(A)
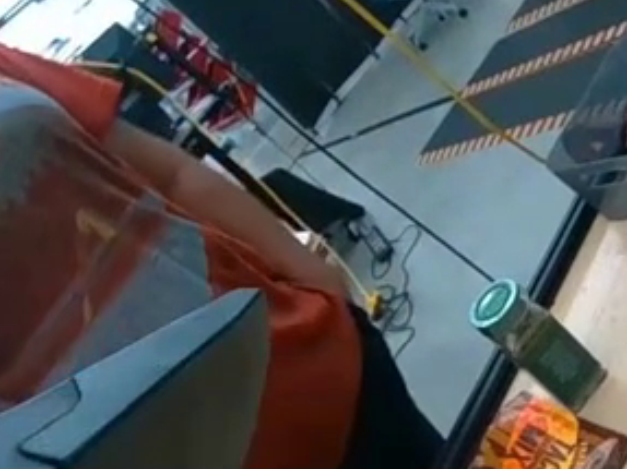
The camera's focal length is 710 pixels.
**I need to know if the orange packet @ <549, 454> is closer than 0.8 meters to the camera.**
yes

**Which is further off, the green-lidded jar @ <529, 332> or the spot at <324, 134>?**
spot at <324, 134>

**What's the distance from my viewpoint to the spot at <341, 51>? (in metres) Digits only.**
5.62

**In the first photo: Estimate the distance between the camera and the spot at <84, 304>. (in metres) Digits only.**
0.63

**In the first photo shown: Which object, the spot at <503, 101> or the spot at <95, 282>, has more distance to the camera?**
spot at <503, 101>

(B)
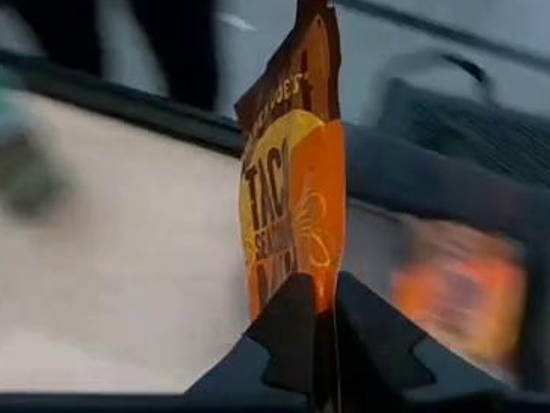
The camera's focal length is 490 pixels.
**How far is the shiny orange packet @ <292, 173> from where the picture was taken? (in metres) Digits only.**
0.12

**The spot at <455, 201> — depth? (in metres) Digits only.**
0.33

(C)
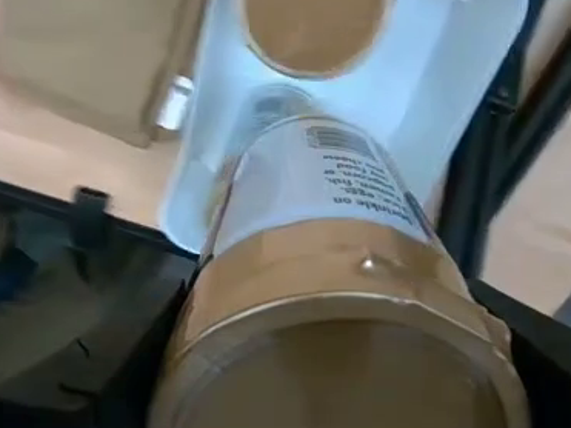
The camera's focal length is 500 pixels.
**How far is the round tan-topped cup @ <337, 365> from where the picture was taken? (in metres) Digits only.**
0.07

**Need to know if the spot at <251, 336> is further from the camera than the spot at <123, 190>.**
no

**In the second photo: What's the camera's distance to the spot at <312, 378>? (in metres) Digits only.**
0.06

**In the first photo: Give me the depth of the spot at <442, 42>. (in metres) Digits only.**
4.93

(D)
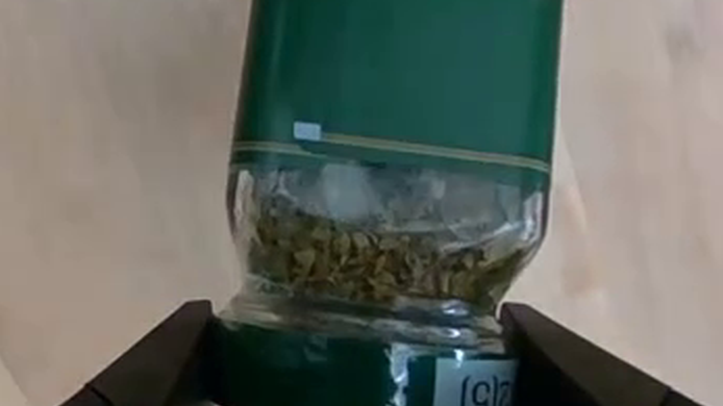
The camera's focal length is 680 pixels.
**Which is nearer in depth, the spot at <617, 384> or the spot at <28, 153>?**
spot at <617, 384>

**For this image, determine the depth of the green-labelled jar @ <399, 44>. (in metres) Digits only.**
0.09

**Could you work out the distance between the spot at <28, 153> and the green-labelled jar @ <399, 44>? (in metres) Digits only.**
0.19

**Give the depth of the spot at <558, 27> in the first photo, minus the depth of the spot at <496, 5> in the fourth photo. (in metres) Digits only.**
3.40

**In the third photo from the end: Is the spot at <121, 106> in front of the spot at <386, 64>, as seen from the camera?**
yes

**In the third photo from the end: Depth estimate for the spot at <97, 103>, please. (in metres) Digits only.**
0.36

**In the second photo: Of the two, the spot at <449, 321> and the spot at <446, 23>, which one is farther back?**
spot at <446, 23>

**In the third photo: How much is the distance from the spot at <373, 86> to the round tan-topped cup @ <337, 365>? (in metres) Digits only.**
0.26

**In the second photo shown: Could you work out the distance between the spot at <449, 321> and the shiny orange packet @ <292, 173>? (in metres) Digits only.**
0.24

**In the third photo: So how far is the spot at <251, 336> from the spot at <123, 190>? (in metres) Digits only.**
0.33

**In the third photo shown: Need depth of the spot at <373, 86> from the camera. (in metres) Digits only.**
0.31

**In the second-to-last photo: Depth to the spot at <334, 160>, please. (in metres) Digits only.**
0.11

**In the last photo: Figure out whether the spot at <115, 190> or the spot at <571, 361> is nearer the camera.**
spot at <571, 361>

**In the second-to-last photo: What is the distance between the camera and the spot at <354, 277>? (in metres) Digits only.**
0.07

